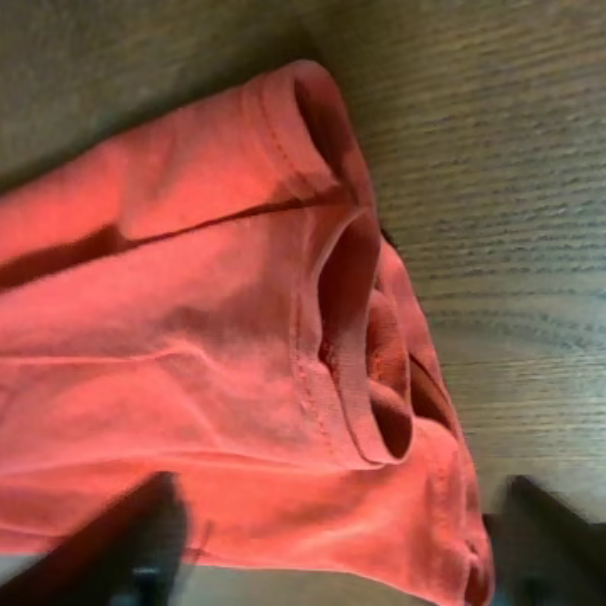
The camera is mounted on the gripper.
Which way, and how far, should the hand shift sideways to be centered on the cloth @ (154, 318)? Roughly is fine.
Left 5 cm

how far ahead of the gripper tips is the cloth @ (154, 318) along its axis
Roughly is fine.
7 cm

